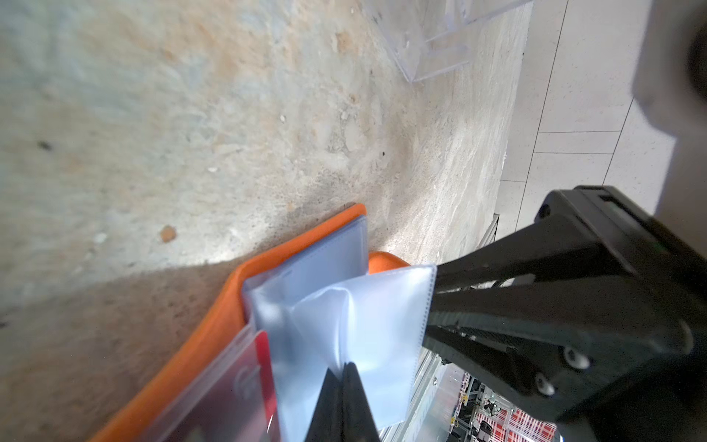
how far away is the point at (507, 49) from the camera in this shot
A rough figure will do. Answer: 33 centimetres
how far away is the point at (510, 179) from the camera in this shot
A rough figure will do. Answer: 59 centimetres
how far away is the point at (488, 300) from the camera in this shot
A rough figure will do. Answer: 9 centimetres
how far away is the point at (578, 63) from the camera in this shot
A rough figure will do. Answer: 46 centimetres
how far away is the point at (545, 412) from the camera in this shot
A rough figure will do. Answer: 10 centimetres
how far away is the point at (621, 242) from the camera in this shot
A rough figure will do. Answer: 8 centimetres
